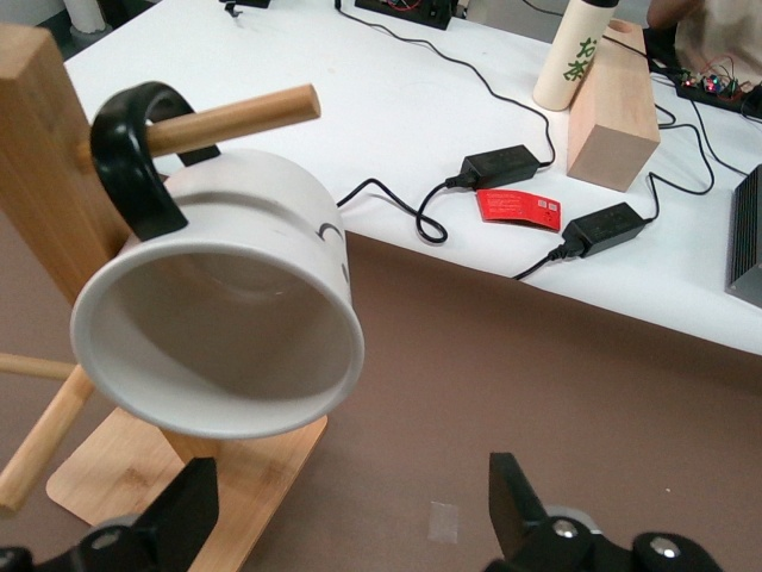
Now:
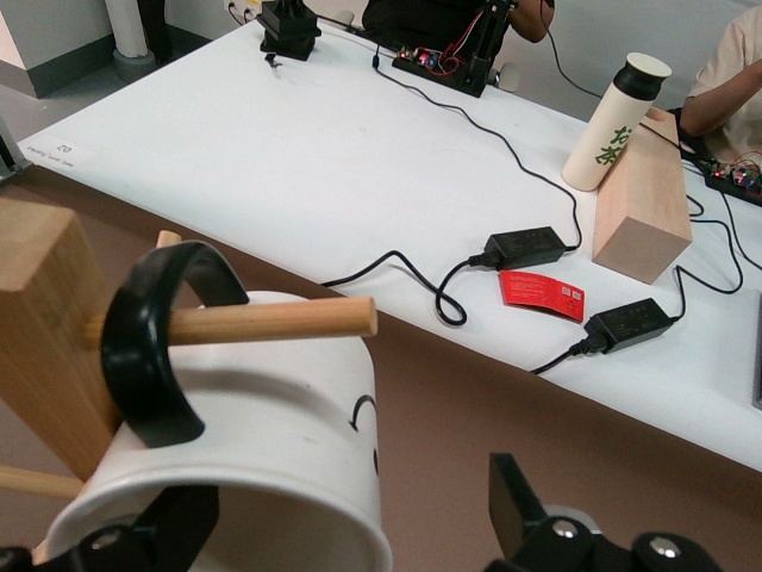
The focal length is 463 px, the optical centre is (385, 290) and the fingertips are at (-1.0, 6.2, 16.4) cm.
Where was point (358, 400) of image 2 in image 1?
[324, 224]
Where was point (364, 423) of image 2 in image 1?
[331, 239]
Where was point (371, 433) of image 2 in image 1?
[337, 250]
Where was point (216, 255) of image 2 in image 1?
[178, 98]
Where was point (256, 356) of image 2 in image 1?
[230, 182]
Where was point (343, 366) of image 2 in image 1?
[307, 198]
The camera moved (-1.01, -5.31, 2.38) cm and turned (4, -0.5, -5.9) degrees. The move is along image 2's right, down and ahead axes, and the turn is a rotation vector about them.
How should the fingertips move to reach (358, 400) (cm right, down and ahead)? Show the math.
Same point in image 1: (324, 224)
Lens distortion: small
With the camera's turn undone = (324, 224) rotated by (-4, 0.5, 5.9) degrees = (334, 251)
Shift in y = 251 − 400 = -149 px
Pixels from centre = 251 − 290 = -39 px
Depth = (focal length × move down − pixels from centre × move ahead) / shift = (463 × (-5.31) − (-39) × 2.38) / (-149) = (-2458.53 − (-92.82)) / (-149) = -2365.71 / (-149) = 15.9 cm
Right of the camera = (x − centre x) × depth / focal length = (358 − 385) × 15.9 / 463 = -0.9 cm
Down from the camera = (y − centre y) × depth / focal length = (400 − 290) × 15.9 / 463 = 3.8 cm
From the fingertips = (right, down, depth) − fingertips = (-0.9, 3.8, 15.9) − (-1.0, 6.2, 16.4) = (0.1, -2.4, -0.5) cm
Between the fingers? no
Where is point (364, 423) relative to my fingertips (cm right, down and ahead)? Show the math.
Same point in image 1: (331, 239)
Lens distortion: small
With the camera's turn undone = (331, 239) rotated by (-4, 0.5, 5.9) degrees = (339, 266)
Shift in y = 266 − 423 = -157 px
Pixels from centre = 266 − 290 = -24 px
Depth = (focal length × move down − pixels from centre × move ahead) / shift = (463 × (-5.31) − (-24) × 2.38) / (-157) = (-2458.53 − (-57.12)) / (-157) = -2401.41 / (-157) = 15.3 cm
Right of the camera = (x − centre x) × depth / focal length = (364 − 385) × 15.3 / 463 = -0.7 cm
Down from the camera = (y − centre y) × depth / focal length = (423 − 290) × 15.3 / 463 = 4.4 cm
From the fingertips = (right, down, depth) − fingertips = (-0.7, 4.4, 15.3) − (-1.0, 6.2, 16.4) = (0.3, -1.8, -1.1) cm
Between the fingers? no
